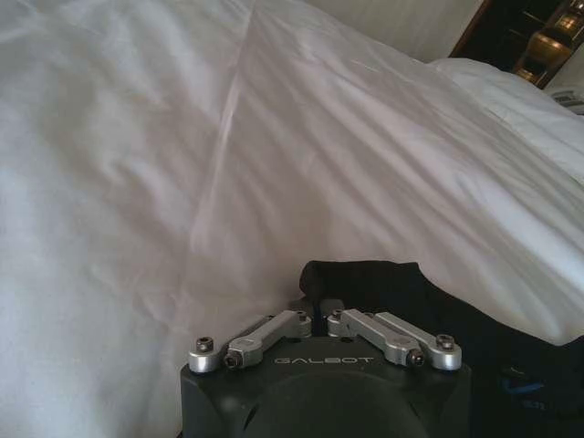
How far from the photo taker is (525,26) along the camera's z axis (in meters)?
2.820

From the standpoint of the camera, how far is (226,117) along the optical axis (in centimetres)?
33.8

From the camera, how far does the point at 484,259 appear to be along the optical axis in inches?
13.11

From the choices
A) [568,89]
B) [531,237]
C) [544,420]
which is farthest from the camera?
[568,89]

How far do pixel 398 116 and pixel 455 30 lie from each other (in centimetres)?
308.8

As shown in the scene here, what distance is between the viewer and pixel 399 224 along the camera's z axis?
32.3 centimetres

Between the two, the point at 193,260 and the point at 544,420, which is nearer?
the point at 193,260

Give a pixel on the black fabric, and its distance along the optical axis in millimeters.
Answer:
(374, 277), 257 millimeters

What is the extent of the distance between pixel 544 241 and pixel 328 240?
0.293 meters

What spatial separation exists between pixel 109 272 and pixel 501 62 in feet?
11.830

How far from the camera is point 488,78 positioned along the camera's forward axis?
109.1 cm

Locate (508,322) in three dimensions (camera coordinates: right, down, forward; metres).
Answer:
(0.171, 0.078, 0.284)

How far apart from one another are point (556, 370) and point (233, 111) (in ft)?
1.114

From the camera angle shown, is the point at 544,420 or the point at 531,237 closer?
the point at 544,420

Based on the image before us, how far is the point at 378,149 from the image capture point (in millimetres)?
433

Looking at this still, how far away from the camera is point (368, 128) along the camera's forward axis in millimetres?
471

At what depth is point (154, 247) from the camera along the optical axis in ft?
0.642

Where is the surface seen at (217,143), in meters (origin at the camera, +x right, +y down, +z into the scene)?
(-0.063, -0.067, 0.298)
